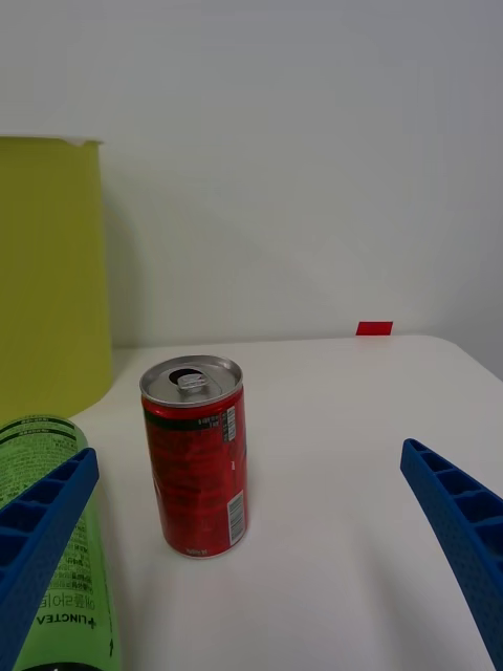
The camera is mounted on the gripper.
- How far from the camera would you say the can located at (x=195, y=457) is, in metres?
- 0.199 metres.
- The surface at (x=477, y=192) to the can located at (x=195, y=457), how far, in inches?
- The distance is about 17.1 inches.
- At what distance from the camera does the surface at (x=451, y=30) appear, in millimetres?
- Around 388 millimetres.
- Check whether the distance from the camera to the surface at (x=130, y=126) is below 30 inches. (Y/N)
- Y
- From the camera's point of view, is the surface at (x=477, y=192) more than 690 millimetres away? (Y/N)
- N
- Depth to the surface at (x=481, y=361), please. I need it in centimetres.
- Its depth is about 54.1 centimetres.
